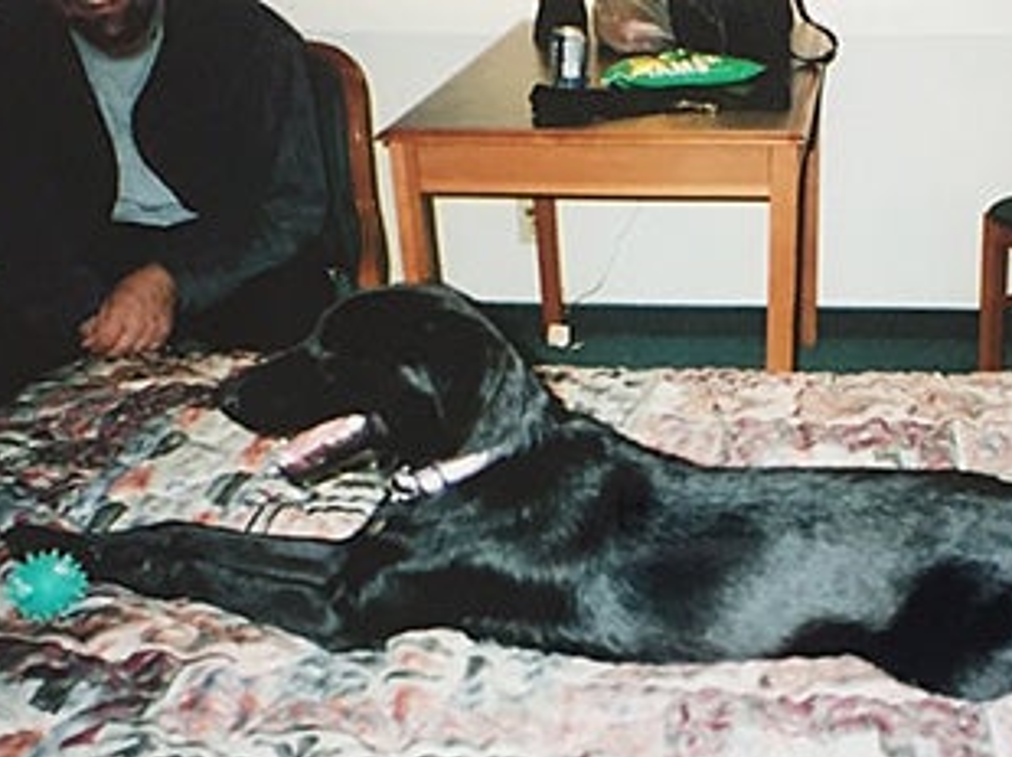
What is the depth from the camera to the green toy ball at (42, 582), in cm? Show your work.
Opposite edges: (4, 587), (90, 587)
Physical span parallel to the image plane ≈ 8.8 cm
Span in pixels = 90 - 4 = 86 px
Focal length ≈ 1370 px
Distance = focal length × physical span / span in pixels = 1370 × 8.8 / 86 = 140.2 cm
